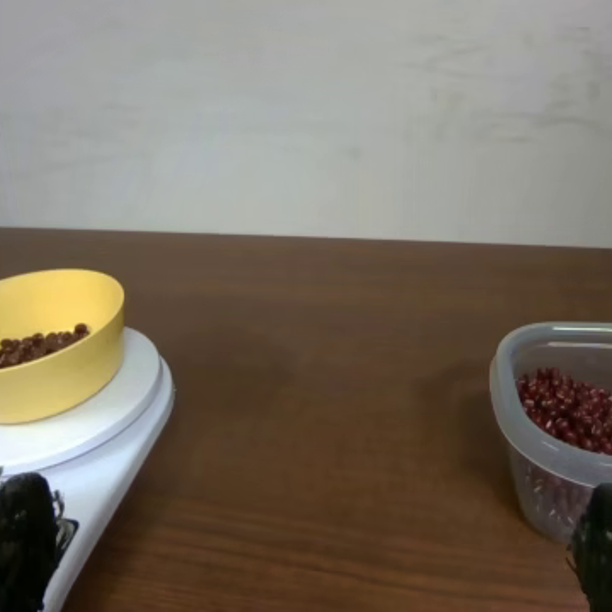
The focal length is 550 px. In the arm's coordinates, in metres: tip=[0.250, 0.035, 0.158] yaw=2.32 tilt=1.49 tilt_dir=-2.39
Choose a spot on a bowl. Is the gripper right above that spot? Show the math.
Bowl: at (46, 300)
Spot straight below the gripper: below the picture
Error right in the picture ≈ -0.197 m
Error up in the picture ≈ 0.267 m
Picture right, in the arm's axes = (cos(yaw), sin(yaw)) = (cos(2.32), sin(2.32)) = (-0.681, 0.732)
Picture up, in the arm's axes = (-sin(yaw), cos(yaw)) = (-0.732, -0.681)
Move = error right × picture right + error up × picture up = -0.197 × (-0.681, 0.732) + 0.267 × (-0.732, -0.681) = (-0.061, -0.326) m
New position = tip + move = (0.250, 0.035) + (-0.061, -0.326) = (0.189, -0.291) m
Distance to move = √((-0.061)² + (-0.326)²) = 0.332 m
Lined up (within 0.02 m)? 0.332 ≥ 0.02, so no
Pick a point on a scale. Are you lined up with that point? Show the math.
Scale: at (84, 447)
Spot straight below the gripper: below the picture
Error right in the picture ≈ -0.140 m
Error up in the picture ≈ 0.160 m
Picture right, in the arm's axes = (cos(yaw), sin(yaw)) = (cos(2.32), sin(2.32)) = (-0.681, 0.732)
Picture up, in the arm's axes = (-sin(yaw), cos(yaw)) = (-0.732, -0.681)
Move = error right × picture right + error up × picture up = -0.140 × (-0.681, 0.732) + 0.160 × (-0.732, -0.681) = (-0.022, -0.211) m
New position = tip + move = (0.250, 0.035) + (-0.022, -0.211) = (0.228, -0.176) m
Distance to move = √((-0.022)² + (-0.211)²) = 0.212 m
Lined up (within 0.02 m)? 0.212 ≥ 0.02, so no
